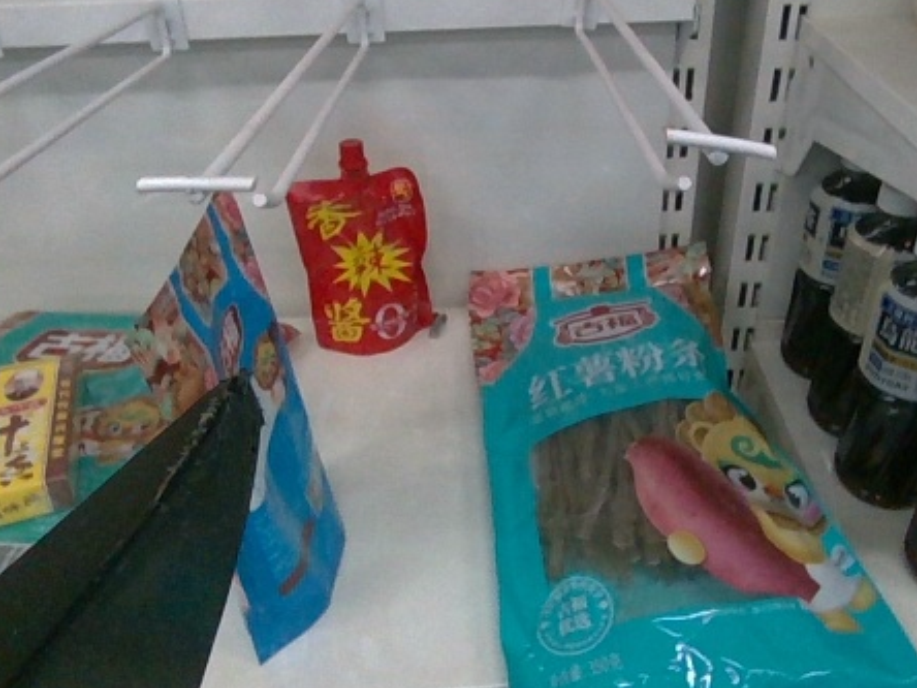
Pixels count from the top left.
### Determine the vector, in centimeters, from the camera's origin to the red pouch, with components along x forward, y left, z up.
[61.0, 11.4, 0.1]

